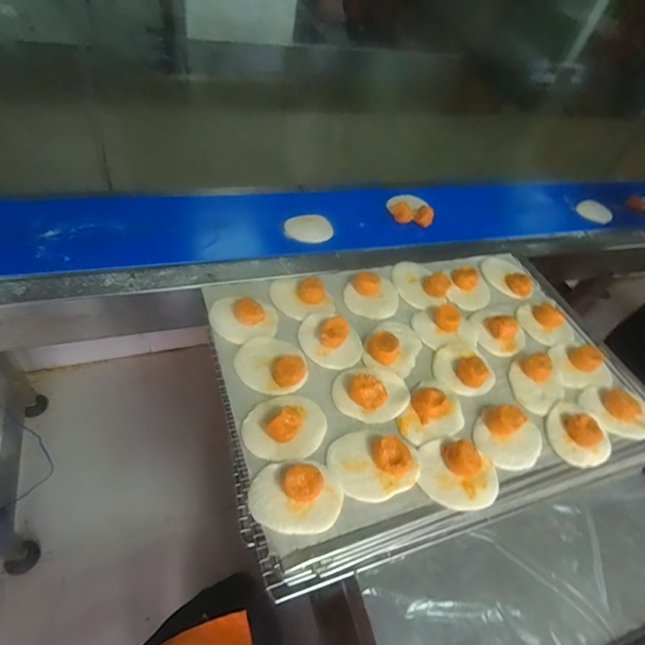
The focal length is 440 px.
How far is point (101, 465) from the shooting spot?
4.239ft

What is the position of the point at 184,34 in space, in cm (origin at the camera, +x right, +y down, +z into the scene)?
(-75.9, -158.8, 242.0)

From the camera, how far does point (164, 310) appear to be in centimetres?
74.4

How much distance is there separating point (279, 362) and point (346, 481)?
172mm

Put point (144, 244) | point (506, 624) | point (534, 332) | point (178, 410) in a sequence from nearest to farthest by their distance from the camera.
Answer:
1. point (506, 624)
2. point (534, 332)
3. point (144, 244)
4. point (178, 410)

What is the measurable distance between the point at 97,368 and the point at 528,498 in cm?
143.0

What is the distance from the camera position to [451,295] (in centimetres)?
75.3

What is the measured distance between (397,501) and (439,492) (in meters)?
0.05

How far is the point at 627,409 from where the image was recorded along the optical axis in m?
0.63

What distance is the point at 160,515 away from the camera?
4.020ft

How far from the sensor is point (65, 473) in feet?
4.15

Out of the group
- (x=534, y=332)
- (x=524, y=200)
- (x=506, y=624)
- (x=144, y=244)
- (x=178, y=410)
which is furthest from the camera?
(x=178, y=410)

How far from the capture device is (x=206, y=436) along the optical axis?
4.390ft

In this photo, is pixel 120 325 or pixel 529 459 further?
pixel 120 325

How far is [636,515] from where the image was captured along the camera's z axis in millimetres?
645

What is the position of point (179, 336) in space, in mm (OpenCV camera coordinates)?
(-525, 52, 1610)

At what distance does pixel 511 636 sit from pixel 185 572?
35.78 inches

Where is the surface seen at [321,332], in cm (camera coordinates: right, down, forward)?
(-0.2, 1.4, 62.5)

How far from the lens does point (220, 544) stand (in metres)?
1.18

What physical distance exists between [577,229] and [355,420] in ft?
2.77

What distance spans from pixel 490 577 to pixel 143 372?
129.3 centimetres

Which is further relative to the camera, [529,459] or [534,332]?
[534,332]

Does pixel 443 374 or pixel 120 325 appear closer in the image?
pixel 443 374
